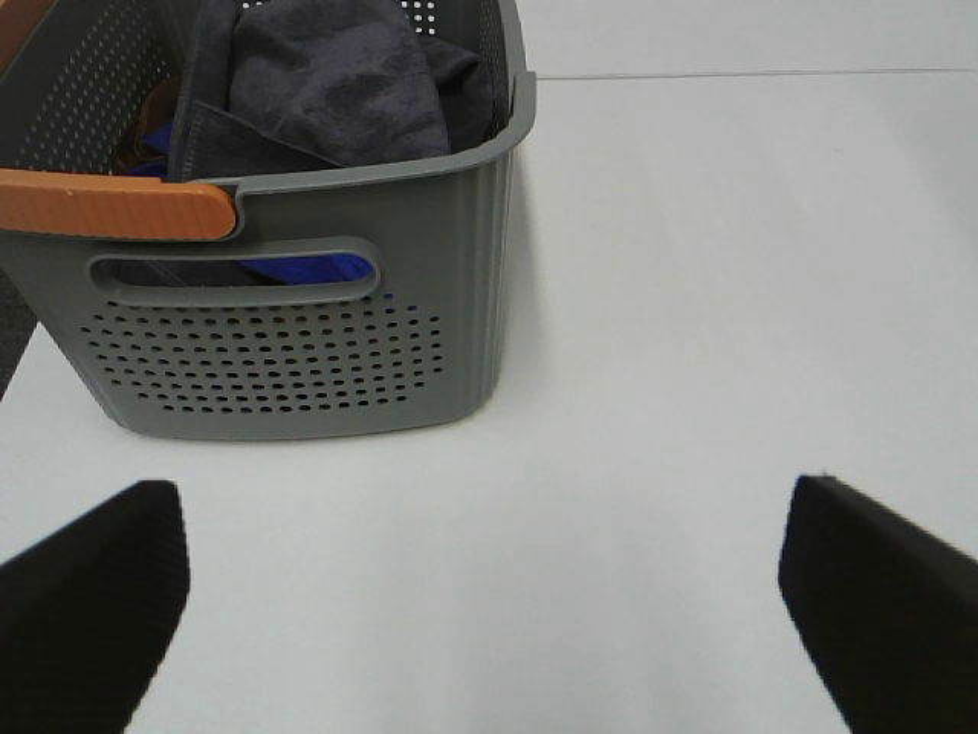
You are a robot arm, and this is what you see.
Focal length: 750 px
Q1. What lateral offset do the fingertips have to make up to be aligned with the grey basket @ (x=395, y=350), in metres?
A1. left: 0.042 m

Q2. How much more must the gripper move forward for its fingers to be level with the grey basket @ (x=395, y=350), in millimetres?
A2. approximately 246 mm

